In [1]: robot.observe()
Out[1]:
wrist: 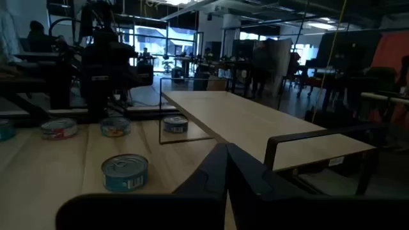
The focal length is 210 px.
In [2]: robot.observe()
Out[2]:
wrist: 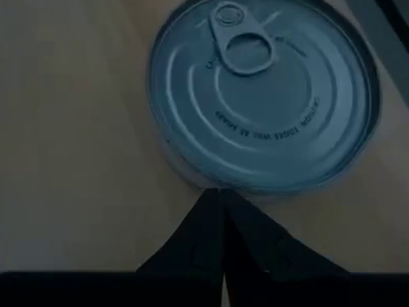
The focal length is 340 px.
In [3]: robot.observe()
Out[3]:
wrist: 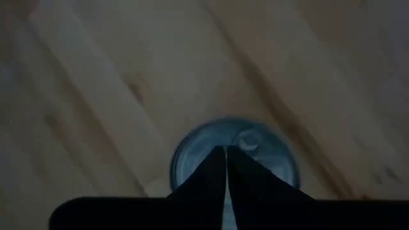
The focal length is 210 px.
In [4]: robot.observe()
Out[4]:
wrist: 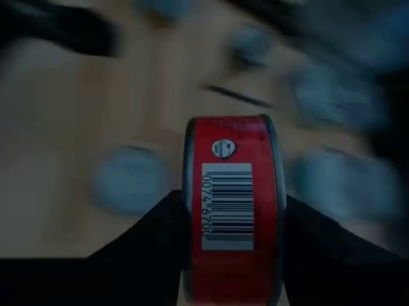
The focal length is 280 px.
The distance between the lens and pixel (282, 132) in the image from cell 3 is 6.3 inches.
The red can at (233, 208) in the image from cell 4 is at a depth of 3.3 inches.
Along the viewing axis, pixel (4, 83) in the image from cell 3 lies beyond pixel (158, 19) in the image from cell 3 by 1.4 inches.
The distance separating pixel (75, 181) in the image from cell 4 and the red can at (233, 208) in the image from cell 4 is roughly 11.6 inches.
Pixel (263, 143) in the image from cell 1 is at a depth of 10.2 inches.
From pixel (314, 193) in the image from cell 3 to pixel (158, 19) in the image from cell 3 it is 7.3 inches.
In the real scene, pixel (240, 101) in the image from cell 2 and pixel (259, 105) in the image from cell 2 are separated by 0.3 inches, point to point.
